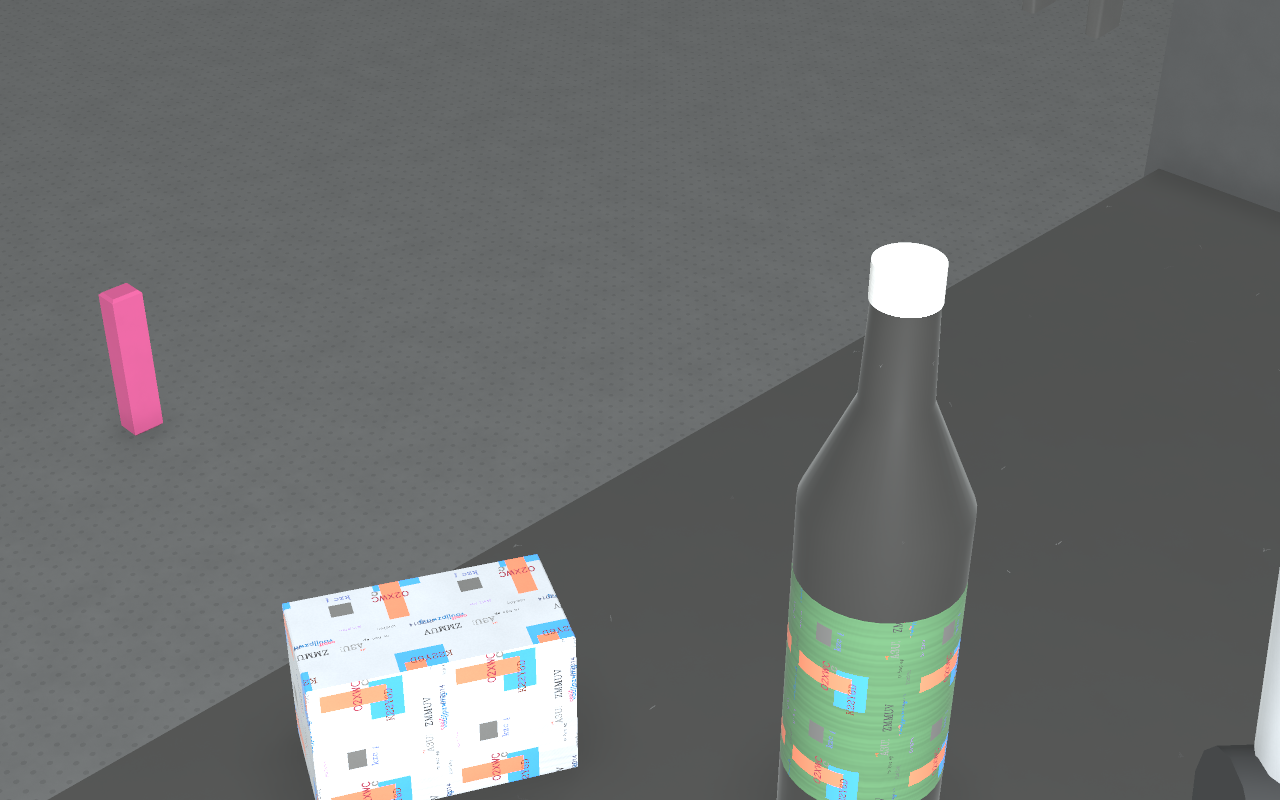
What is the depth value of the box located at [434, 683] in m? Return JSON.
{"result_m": 0.851}
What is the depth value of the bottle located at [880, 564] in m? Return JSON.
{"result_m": 0.754}
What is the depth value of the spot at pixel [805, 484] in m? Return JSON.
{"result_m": 0.778}
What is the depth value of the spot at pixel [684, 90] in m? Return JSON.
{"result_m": 3.458}
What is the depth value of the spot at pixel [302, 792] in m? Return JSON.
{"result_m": 0.894}
